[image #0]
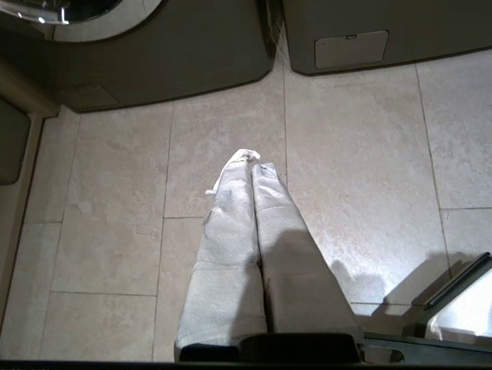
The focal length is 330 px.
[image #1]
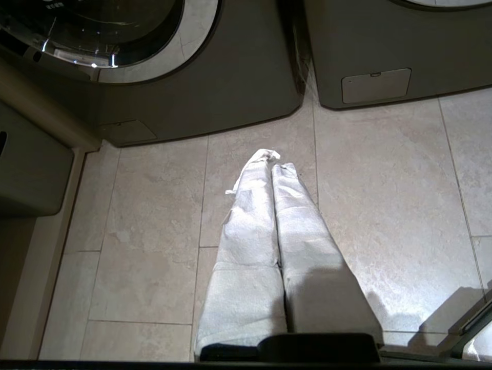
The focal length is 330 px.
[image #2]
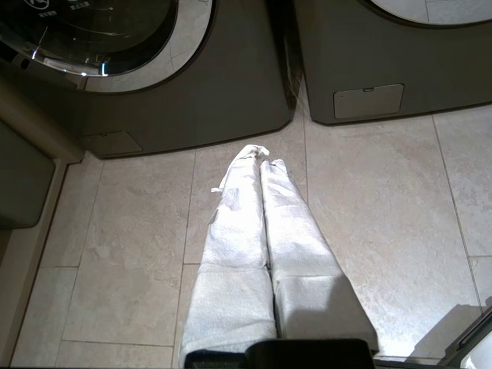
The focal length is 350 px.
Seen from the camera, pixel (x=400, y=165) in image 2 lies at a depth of 92.7 centimetres.
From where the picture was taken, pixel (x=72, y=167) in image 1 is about 117.1 centimetres away.
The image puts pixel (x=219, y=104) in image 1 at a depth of 94.3 centimetres.
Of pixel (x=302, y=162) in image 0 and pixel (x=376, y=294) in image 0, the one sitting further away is pixel (x=302, y=162) in image 0.
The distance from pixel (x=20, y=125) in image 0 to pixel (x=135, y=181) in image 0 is 45.1 centimetres.
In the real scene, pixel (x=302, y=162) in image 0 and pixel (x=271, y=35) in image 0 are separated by 35.3 centimetres, point to point.
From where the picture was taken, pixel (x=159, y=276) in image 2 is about 95.5 centimetres away.
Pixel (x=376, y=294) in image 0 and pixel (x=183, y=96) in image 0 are 73.3 centimetres apart.
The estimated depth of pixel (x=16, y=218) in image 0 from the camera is 98.8 centimetres.
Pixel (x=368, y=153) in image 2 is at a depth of 96.3 centimetres.
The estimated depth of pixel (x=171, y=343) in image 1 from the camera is 87.5 centimetres.
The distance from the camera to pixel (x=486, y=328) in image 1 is 48.7 centimetres.
